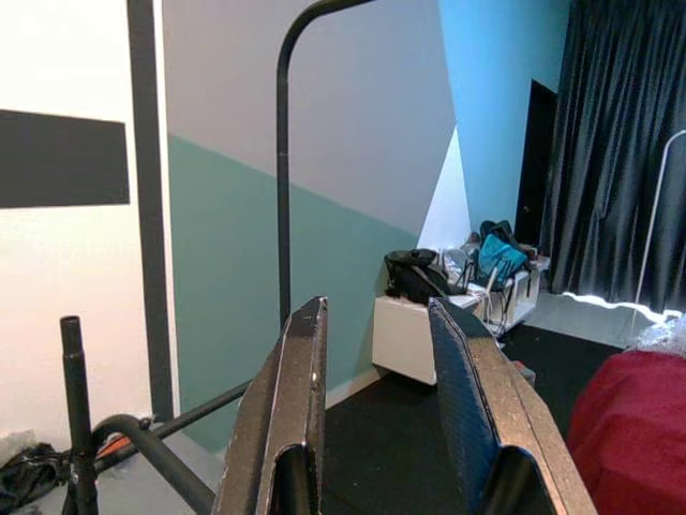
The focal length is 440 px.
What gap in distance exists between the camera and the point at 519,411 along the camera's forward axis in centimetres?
7.0

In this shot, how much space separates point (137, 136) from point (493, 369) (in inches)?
50.27

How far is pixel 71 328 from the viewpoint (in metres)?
0.402

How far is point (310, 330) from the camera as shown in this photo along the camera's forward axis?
3.48 inches

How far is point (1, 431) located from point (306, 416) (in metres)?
1.339

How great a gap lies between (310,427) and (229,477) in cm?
1.4

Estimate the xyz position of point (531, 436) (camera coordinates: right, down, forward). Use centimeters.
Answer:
(2.9, 2.9, 6.7)

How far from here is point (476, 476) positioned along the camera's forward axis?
72 millimetres

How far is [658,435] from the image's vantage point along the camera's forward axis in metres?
1.078

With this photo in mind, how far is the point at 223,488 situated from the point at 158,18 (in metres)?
1.355

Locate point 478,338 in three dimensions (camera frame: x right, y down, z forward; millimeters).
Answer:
(27, 17, 85)

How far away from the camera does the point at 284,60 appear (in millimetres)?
606

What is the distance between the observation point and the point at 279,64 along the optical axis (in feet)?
1.989

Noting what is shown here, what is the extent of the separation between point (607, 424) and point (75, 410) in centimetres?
124.4

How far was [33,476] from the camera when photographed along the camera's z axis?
1.001 meters

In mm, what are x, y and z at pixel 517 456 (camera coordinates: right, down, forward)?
(27, 31, 65)

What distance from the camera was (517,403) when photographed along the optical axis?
0.072 meters
